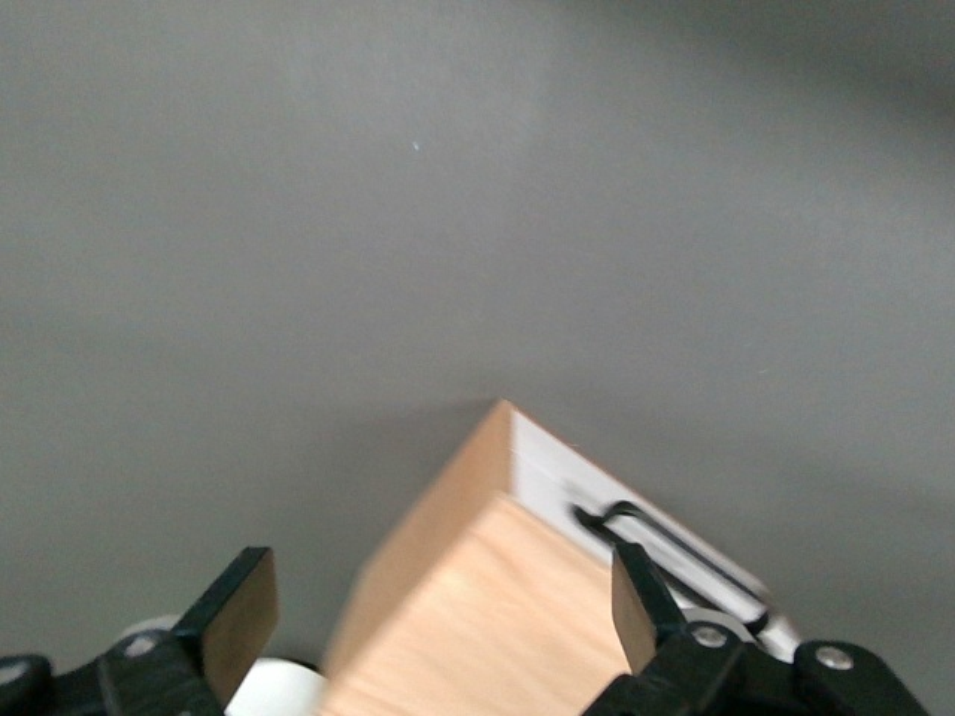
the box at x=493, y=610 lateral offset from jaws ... Right: 0.7 inches
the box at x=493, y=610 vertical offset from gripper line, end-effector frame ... Down: 5.0 inches
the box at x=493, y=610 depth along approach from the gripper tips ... 8.7 inches
